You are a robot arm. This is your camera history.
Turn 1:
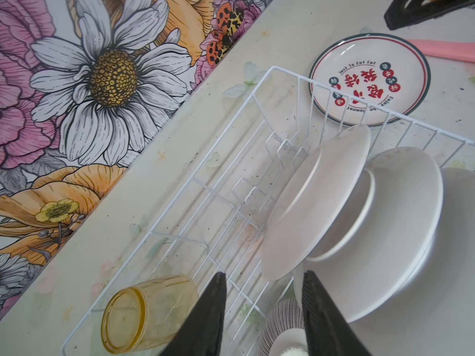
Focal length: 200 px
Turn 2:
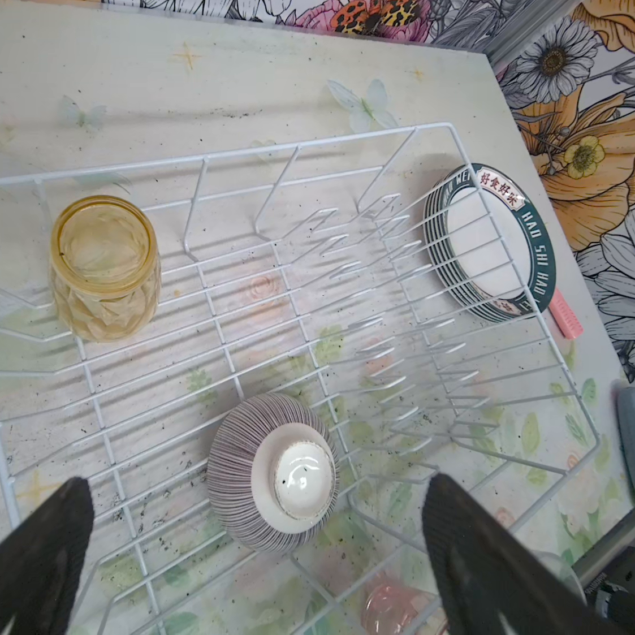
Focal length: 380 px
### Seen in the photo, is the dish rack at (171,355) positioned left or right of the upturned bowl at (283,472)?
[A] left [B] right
A

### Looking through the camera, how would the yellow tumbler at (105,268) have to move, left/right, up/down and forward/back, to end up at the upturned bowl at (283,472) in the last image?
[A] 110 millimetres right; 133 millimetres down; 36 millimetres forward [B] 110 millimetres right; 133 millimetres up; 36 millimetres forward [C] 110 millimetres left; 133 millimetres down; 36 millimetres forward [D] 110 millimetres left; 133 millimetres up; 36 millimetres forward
A

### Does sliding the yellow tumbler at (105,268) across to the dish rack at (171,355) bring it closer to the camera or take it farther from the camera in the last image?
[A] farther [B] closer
A

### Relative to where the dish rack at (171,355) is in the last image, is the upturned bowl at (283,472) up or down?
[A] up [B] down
B

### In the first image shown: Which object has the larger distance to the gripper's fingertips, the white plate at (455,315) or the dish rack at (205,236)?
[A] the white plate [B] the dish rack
B

